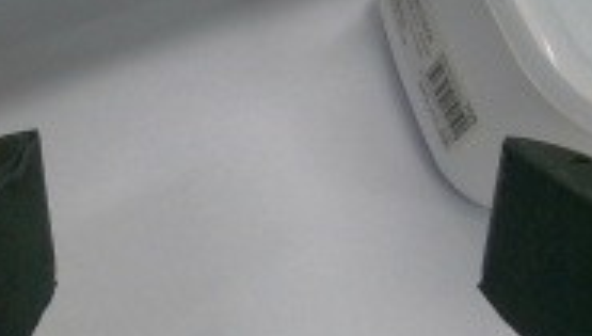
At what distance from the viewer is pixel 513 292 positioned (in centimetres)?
10.5

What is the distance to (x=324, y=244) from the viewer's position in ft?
0.683

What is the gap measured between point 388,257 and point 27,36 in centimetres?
12.9

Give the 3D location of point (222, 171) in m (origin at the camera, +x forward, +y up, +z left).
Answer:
(0.208, -0.001, 0.023)

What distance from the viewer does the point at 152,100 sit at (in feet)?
0.694

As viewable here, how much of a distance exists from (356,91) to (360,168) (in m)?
0.032

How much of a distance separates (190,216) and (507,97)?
0.309 feet

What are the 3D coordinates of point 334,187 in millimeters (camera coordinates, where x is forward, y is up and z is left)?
(220, -6, -11)

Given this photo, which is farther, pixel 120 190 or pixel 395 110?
pixel 395 110

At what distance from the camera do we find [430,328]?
0.206 metres

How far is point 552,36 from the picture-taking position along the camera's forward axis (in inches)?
7.33

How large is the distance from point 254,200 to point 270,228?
0.033 feet

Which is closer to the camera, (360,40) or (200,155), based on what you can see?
(200,155)

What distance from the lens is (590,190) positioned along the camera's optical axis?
9.2 cm

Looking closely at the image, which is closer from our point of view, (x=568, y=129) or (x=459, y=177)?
(x=568, y=129)

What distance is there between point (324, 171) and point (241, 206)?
0.033 meters

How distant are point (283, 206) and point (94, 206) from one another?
5.6 cm

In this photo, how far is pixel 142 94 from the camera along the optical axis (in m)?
0.211

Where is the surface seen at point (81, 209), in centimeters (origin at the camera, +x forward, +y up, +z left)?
(18.4, -1.1, 5.9)

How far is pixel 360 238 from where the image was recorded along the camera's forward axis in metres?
0.214

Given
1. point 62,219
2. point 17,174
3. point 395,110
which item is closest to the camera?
point 17,174

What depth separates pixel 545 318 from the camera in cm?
9.8

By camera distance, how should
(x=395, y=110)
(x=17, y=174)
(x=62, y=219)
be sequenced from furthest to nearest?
(x=395, y=110)
(x=62, y=219)
(x=17, y=174)
